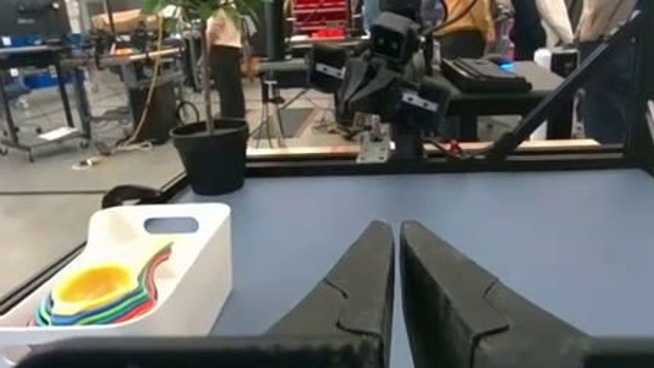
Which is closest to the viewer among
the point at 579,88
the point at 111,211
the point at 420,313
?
the point at 420,313

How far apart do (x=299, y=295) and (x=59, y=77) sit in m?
5.00

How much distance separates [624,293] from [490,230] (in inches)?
6.49

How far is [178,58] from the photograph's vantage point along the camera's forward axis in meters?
4.43

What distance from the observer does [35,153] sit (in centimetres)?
480.7

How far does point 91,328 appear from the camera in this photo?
0.978ft

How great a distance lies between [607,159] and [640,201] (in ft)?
0.45

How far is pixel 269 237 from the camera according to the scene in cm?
59.1

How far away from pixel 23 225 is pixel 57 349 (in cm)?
366.8

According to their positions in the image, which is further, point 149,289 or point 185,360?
point 149,289

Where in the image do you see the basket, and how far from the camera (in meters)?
(184, 273), 0.355 meters

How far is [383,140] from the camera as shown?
0.83 metres

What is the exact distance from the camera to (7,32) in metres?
3.89

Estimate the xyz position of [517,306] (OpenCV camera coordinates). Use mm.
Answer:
(27, 17, 65)

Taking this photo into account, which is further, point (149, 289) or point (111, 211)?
point (111, 211)

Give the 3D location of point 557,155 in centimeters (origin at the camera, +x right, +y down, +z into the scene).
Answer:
(38.7, -4.8, 75.8)

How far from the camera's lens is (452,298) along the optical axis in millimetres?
68

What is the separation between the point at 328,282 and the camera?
75mm
